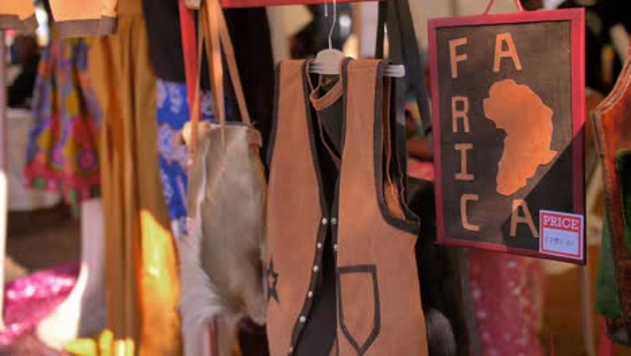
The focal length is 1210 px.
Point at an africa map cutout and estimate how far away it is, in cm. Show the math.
Location: (519, 132)
Edge pixels: (514, 81), (523, 186)
Apparent span = √((523 − 514)² + (186 − 81)²) = 105 px
True span ≈ 24.7 cm
Distance from the camera = focal length × true span / apparent span = 1210 × 24.7 / 105 = 284.6 cm
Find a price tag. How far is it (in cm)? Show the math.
Location: (561, 235)
Edge pixels: (539, 212), (581, 255)
Apparent span = √((581 − 539)² + (255 − 212)²) = 60 px
True span ≈ 13.9 cm
Distance from the camera = focal length × true span / apparent span = 1210 × 13.9 / 60 = 280.3 cm
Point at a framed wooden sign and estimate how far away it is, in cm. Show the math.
Location: (510, 131)
Edge pixels: (504, 15), (515, 252)
Apparent span = √((515 − 504)² + (252 − 15)²) = 237 px
True span ≈ 55.9 cm
Distance from the camera = focal length × true span / apparent span = 1210 × 55.9 / 237 = 285.4 cm
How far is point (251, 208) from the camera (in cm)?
334.4
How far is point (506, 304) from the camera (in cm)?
351.9
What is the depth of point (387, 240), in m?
2.884
